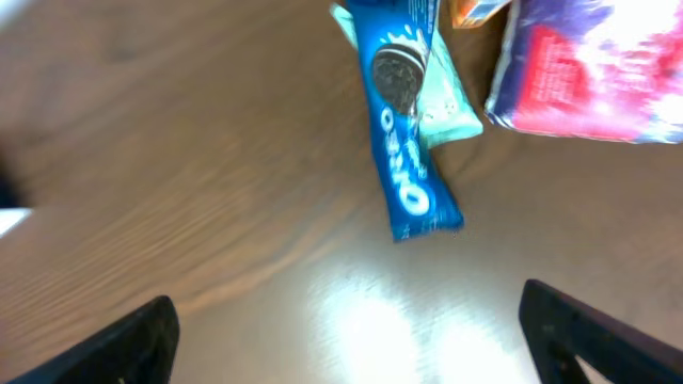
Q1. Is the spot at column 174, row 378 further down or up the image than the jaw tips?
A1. down

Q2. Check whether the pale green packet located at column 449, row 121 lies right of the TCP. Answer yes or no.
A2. yes

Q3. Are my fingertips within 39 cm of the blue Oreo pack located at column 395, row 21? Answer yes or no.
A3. yes

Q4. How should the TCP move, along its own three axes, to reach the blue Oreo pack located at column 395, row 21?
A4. 35 mm to the right; 78 mm up; 175 mm forward

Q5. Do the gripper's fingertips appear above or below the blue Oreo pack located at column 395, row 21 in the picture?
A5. below

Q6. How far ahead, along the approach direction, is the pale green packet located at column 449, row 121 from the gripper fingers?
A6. 203 mm

